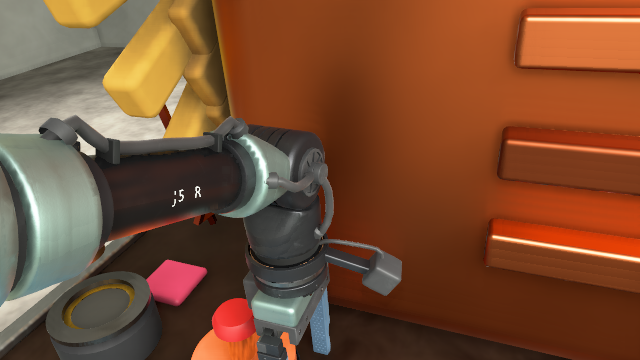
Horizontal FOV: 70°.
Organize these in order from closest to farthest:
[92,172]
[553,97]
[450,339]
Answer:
[92,172], [553,97], [450,339]

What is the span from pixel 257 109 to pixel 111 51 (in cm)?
594.2

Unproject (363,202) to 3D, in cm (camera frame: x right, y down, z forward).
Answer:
(4.1, 2.1, 42.8)

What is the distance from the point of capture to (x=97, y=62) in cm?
514.0

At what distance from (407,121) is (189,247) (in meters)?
0.435

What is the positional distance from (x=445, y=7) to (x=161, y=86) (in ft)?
0.853

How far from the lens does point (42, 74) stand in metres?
4.820

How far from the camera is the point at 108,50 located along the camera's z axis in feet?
18.527

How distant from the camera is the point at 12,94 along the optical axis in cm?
424.8

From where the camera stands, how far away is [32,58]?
5.024 meters

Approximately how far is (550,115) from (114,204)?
0.297 metres

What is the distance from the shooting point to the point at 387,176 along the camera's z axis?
1.329 ft

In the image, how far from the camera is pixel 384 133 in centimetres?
38.6

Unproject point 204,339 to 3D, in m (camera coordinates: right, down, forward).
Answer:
(-0.119, 0.165, 0.469)

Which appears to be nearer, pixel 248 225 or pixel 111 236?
pixel 111 236

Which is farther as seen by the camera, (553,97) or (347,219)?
(347,219)

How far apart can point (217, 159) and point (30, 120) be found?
405.3cm

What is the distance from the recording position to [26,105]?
3938 mm

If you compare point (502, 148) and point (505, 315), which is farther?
point (505, 315)

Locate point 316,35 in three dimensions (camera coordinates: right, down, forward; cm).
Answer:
(-0.3, -11.6, 36.5)

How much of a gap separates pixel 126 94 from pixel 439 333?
0.411 metres

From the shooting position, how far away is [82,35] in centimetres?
558.6

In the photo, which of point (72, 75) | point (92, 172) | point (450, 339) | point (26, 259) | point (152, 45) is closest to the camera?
point (26, 259)
